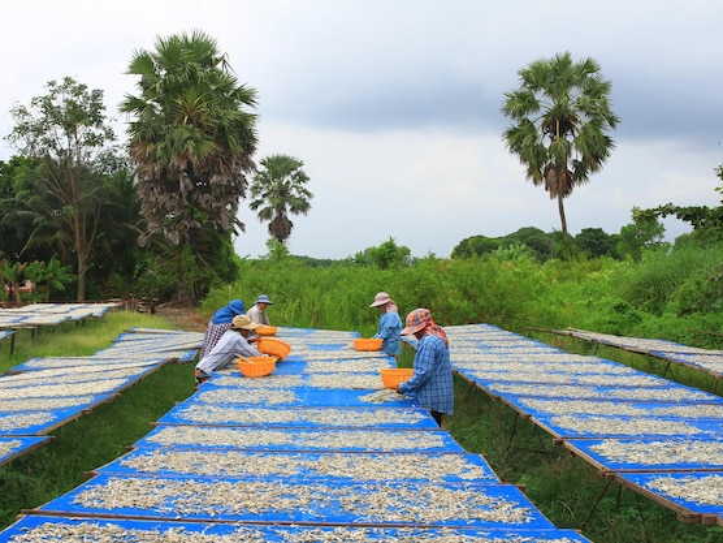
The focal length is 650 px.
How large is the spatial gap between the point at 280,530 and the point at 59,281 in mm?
16132

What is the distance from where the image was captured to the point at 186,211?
15435 mm

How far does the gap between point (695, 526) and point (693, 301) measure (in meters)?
6.60

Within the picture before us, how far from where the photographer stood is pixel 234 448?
3228mm

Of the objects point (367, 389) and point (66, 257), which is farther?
point (66, 257)

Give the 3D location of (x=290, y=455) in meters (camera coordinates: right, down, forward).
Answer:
(-0.34, 0.87, 3.10)

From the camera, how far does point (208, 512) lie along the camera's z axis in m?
2.31

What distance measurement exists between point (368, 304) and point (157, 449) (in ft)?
27.7

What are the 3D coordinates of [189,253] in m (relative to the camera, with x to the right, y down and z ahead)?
(-4.21, -0.44, 15.79)

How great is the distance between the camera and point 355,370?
224 inches

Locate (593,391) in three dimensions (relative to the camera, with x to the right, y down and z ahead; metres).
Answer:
(1.75, 0.90, 4.96)

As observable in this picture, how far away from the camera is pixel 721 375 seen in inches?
201

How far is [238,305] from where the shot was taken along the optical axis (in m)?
6.32

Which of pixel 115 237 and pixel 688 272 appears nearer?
pixel 688 272

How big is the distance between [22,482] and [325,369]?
2.59 metres

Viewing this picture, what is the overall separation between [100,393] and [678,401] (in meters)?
4.11

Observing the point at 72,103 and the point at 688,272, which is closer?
the point at 688,272

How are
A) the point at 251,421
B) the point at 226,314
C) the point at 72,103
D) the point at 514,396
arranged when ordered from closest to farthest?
the point at 251,421
the point at 514,396
the point at 226,314
the point at 72,103

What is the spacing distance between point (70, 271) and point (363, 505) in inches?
697

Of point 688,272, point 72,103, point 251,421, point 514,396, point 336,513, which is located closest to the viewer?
point 336,513

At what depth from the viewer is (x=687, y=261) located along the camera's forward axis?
11.6 metres

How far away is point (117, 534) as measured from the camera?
82.2 inches

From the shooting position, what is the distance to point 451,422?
5.86 meters
